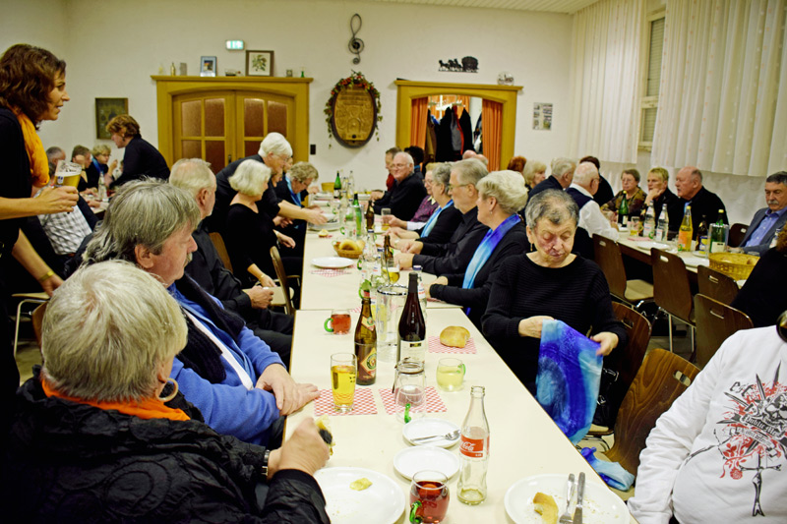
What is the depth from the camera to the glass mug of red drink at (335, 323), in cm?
248.6
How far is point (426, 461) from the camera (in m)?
1.544
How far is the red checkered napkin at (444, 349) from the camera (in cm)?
236.6
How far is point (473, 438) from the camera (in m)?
1.407
